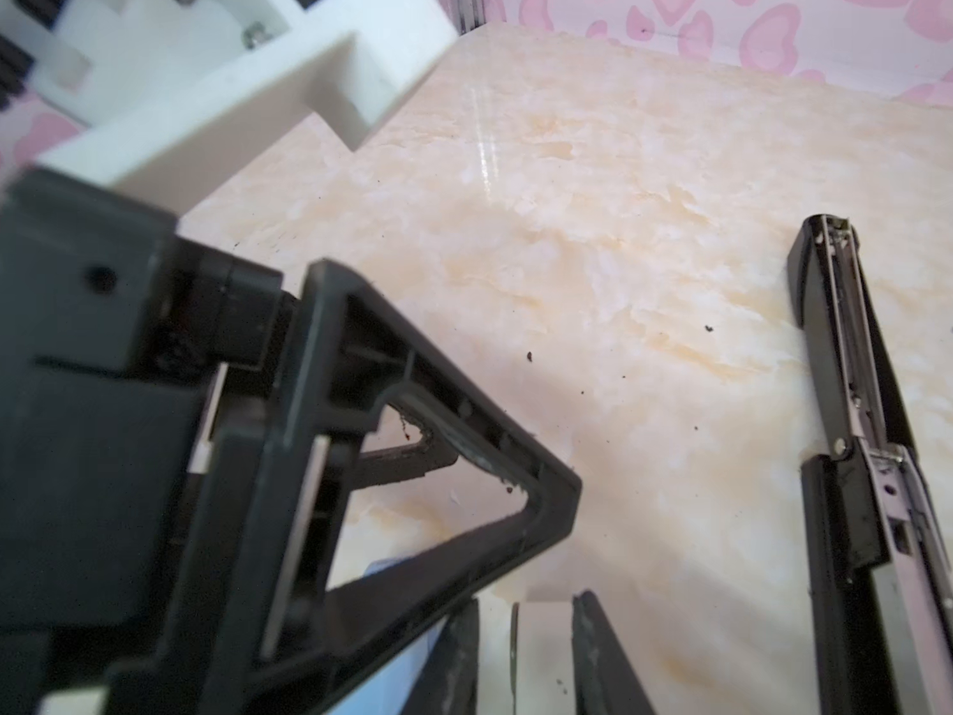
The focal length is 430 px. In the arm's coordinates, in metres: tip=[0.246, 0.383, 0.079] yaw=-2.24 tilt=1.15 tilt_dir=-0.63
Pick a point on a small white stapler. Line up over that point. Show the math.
Small white stapler: at (539, 650)
Where the gripper would land: (531, 646)
Error right in the picture ≈ 0.002 m
Error up in the picture ≈ -0.001 m
Picture right, in the arm's axes = (cos(yaw), sin(yaw)) = (cos(-2.24), sin(-2.24)) = (-0.620, -0.784)
Picture up, in the arm's axes = (-sin(yaw), cos(yaw)) = (0.784, -0.620)
Move = error right * picture right + error up * picture up = 0.002 * (-0.620, -0.784) + (-0.001) * (0.784, -0.620) = (-0.002, -0.001) m
Target = tip + move = (0.246, 0.383) + (-0.002, -0.001) = (0.244, 0.382) m
Length of the move = sqrt((-0.002)^2 + (-0.001)^2) = 0.002 m
Lined up before moving (within 0.02 m)? 0.002 < 0.02, so yes
